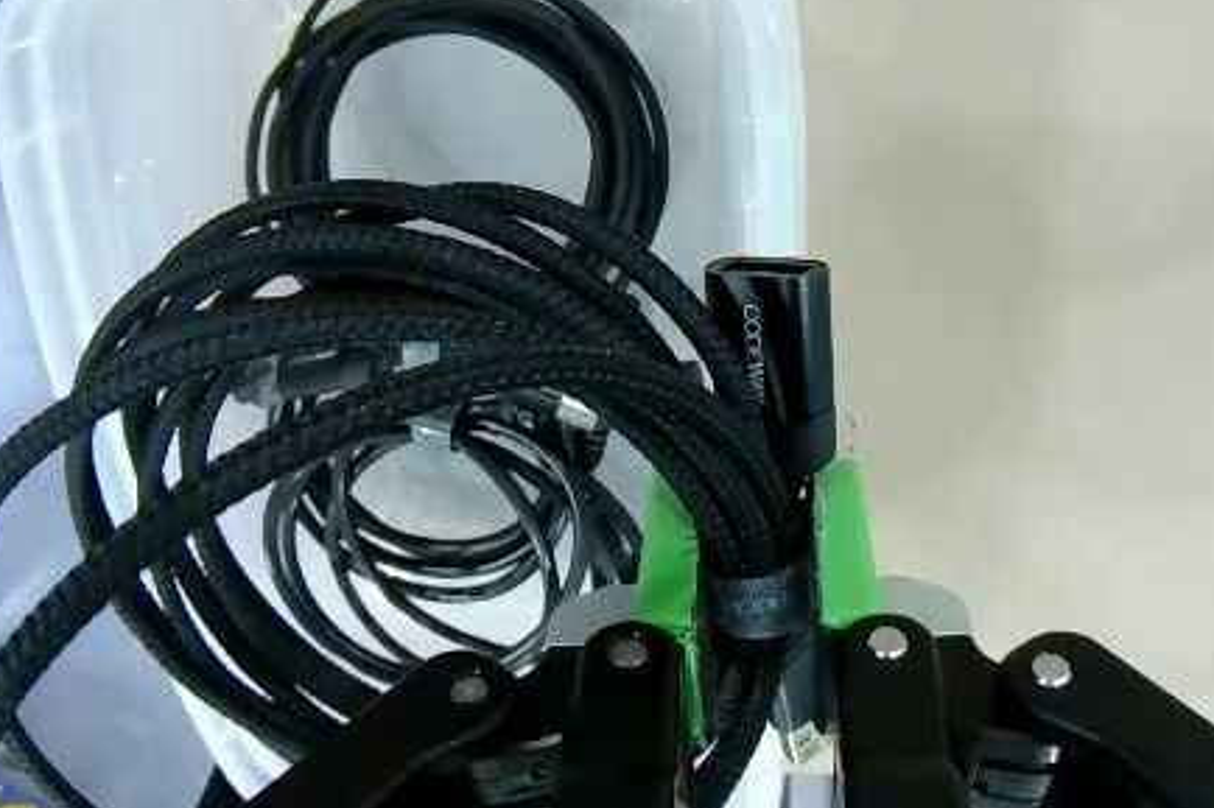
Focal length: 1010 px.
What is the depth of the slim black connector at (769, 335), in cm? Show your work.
Actual span ≈ 2.8 cm
Opposite edges: (766, 259), (775, 460)
Apparent span = √((775 - 766)² + (460 - 259)²) = 201 px
Depth = focal length · actual span / apparent span = 1010 · 2.8 / 201 = 14.1 cm
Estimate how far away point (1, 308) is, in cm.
142.5
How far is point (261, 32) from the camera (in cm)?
30.3
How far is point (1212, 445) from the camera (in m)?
0.37
